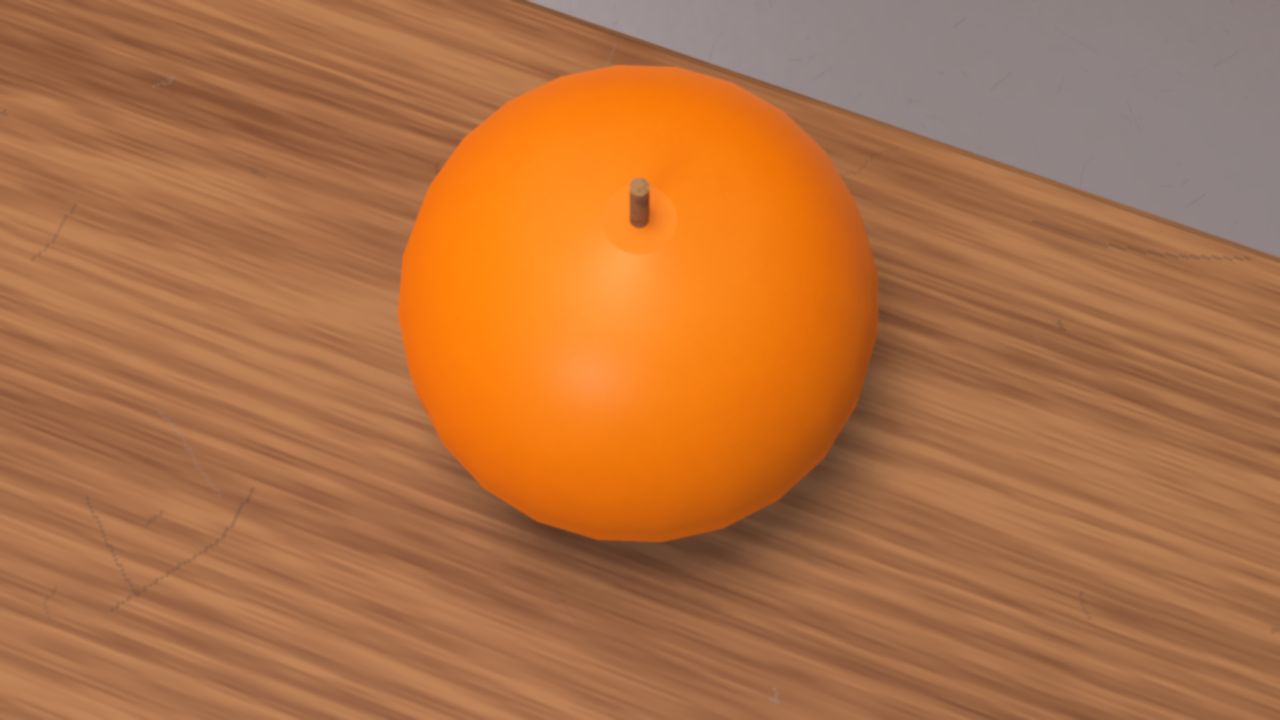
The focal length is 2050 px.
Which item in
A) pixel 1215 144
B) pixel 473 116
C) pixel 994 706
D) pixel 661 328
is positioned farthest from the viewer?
pixel 1215 144

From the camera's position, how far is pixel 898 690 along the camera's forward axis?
301mm

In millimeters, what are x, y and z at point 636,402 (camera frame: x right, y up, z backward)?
(0, -5, -258)

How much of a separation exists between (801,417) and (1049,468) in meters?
0.062

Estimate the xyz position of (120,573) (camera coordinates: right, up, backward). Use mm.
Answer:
(-78, -32, -307)

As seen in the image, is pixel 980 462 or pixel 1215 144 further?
pixel 1215 144

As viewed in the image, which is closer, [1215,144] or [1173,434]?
[1173,434]

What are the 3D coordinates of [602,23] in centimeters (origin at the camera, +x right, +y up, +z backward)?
(-1.9, 16.7, -101.9)

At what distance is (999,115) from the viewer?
1.004 meters

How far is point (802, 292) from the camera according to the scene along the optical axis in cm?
26.3

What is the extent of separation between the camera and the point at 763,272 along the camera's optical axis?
260 millimetres

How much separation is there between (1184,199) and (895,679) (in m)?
0.734

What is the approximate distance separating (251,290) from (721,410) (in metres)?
0.095

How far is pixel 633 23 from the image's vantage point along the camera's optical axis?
3.344ft

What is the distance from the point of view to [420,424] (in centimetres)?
31.4

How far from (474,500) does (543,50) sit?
0.251 ft

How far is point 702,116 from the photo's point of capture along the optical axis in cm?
26.8

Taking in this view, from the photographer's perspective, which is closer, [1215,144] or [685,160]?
[685,160]

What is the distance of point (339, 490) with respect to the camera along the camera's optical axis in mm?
311

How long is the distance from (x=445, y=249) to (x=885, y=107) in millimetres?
759

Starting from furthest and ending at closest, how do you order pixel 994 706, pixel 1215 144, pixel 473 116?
pixel 1215 144 > pixel 473 116 > pixel 994 706

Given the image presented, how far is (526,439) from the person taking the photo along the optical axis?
0.867ft

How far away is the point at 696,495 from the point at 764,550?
43 mm
